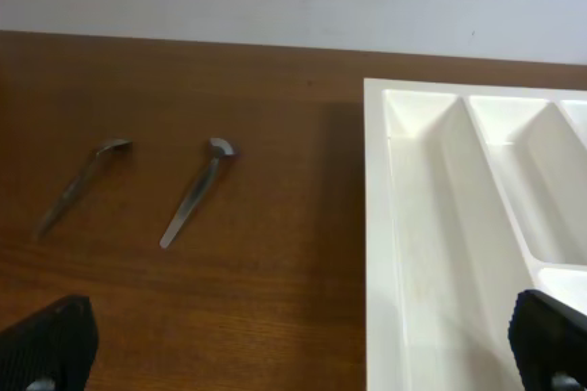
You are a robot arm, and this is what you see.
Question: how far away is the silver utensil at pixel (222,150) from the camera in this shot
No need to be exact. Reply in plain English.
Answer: The silver utensil at pixel (222,150) lies at roughly 41 centimetres from the camera.

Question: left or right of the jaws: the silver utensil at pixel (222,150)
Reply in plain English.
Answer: In this image, the silver utensil at pixel (222,150) sits on the gripper's left.

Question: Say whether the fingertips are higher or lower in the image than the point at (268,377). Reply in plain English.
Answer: In the image, the fingertips appear higher than the point at (268,377).

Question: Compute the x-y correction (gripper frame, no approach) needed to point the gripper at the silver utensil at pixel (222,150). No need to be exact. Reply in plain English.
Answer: Aligning the claw with the silver utensil at pixel (222,150) in the end effector's frame takes 8 centimetres to the left and 10 centimetres down.

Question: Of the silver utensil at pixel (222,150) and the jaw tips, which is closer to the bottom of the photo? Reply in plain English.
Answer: The jaw tips are nearer the bottom of the photo than the silver utensil at pixel (222,150).

